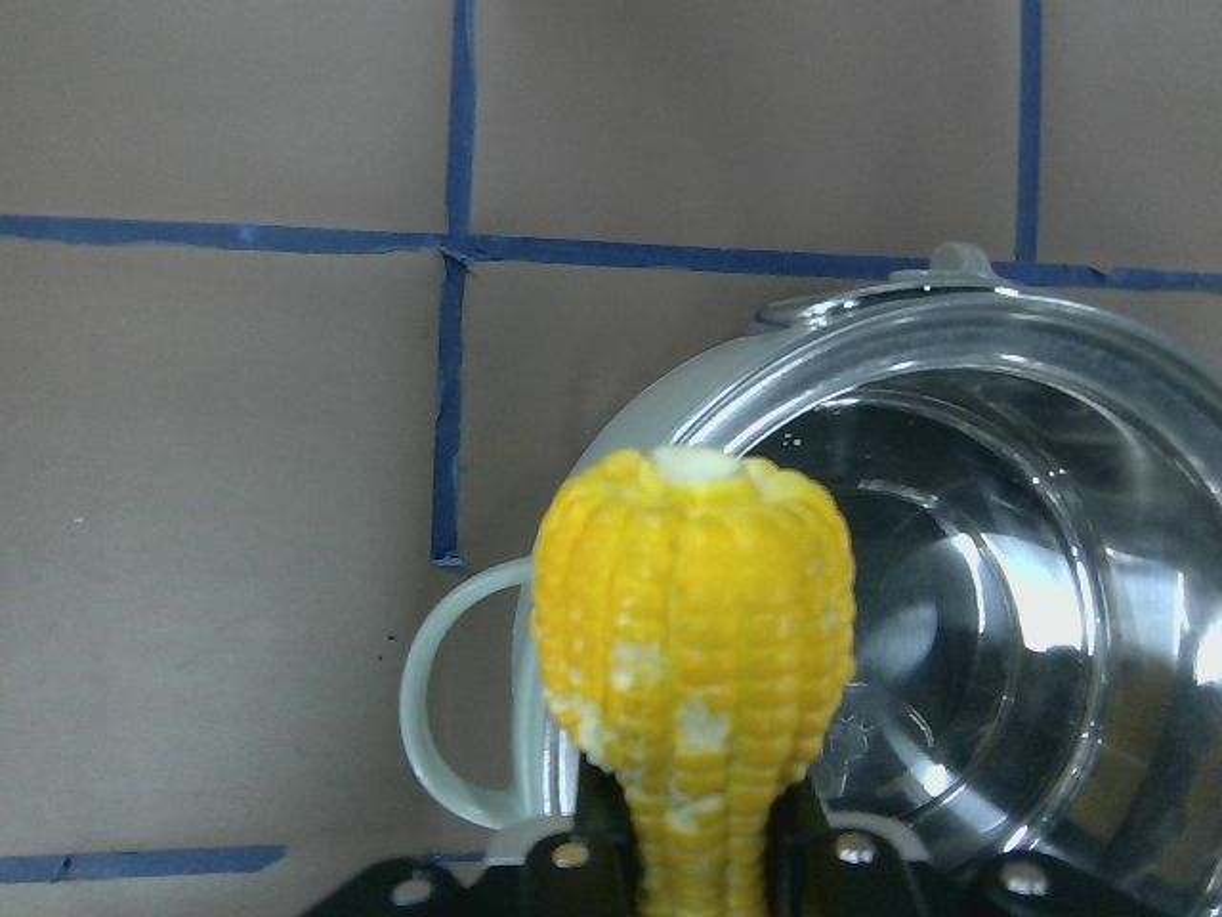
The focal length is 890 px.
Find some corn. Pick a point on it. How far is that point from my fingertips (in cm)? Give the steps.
Where the fingertips would meet: at (684, 779), depth ≈ 16.0 cm
Corn: at (694, 619), depth ≈ 12.6 cm
Forward = object depth - fingertip depth = 12.6 - 16.0 = -3.4 cm
Right of the fingertips ≈ -0.1 cm
Down from the fingertips ≈ -3.5 cm
Total distance = sqrt(forward^2 + right^2 + down^2) = sqrt((-3.4)^2 + (-0.1)^2 + (-3.5)^2) = 4.9 cm
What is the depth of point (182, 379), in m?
0.318
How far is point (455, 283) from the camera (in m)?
0.329
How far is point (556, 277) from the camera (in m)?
0.333
